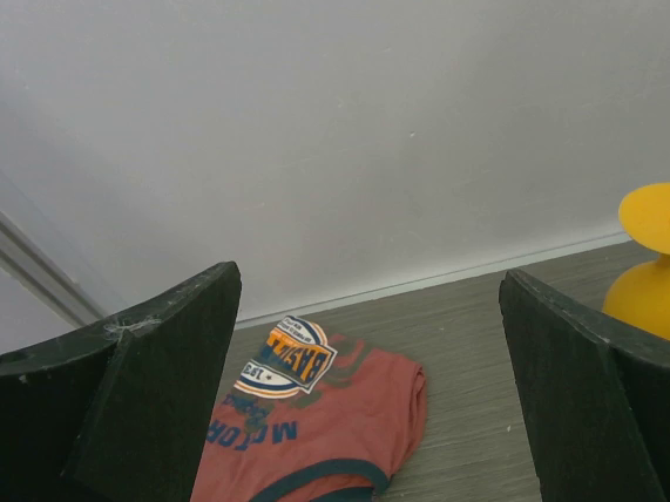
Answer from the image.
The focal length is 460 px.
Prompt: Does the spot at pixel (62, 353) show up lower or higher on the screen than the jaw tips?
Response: Lower.

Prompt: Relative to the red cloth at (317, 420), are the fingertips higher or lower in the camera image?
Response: Higher.

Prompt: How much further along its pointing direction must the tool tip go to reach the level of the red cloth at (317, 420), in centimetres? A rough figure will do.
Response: Roughly 8 centimetres.

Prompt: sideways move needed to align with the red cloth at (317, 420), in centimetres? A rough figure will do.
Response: Left 6 centimetres.

